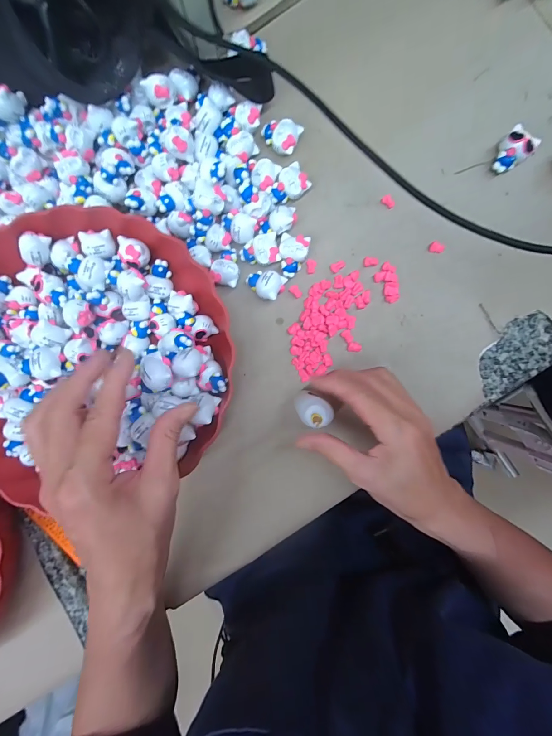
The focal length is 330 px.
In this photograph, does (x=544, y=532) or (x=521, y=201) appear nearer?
(x=521, y=201)

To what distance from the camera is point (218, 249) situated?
0.294 metres

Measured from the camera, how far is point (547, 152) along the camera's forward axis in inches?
11.53

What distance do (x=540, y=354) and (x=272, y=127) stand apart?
308 millimetres

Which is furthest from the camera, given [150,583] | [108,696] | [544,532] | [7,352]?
[544,532]

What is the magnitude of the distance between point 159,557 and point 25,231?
0.890 feet

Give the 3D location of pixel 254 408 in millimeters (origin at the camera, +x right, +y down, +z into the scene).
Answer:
(-20, 38, 310)

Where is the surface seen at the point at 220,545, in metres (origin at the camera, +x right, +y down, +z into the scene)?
(-0.052, 0.167, 0.313)

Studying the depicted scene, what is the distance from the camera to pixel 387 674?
7.96 inches

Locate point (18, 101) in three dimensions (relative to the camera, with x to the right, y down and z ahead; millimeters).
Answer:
(-214, -222, 278)

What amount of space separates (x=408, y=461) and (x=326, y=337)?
0.125m

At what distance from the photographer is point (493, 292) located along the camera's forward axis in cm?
29.0

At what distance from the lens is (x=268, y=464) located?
12.21 inches

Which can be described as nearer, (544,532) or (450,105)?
(450,105)

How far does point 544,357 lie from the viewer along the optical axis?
29.2cm

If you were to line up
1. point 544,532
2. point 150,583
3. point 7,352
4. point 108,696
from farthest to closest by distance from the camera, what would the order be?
point 544,532 > point 7,352 > point 108,696 > point 150,583

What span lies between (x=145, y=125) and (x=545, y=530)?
1.352m

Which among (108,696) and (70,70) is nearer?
(108,696)

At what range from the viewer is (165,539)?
203mm

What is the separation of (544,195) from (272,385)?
0.959 ft

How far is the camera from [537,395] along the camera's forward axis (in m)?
0.497

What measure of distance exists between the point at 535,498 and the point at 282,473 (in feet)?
3.517

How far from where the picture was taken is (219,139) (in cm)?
29.7
